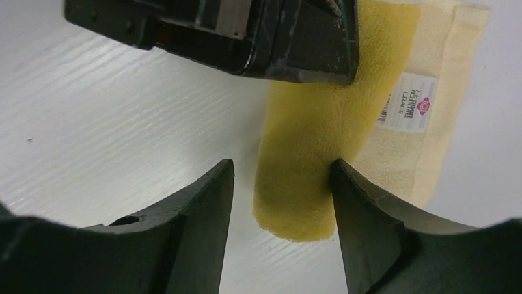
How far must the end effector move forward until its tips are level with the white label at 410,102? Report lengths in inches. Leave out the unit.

1.3

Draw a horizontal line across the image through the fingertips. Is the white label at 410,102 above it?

Yes

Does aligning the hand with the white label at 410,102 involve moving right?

Yes

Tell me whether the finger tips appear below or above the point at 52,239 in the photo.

Above

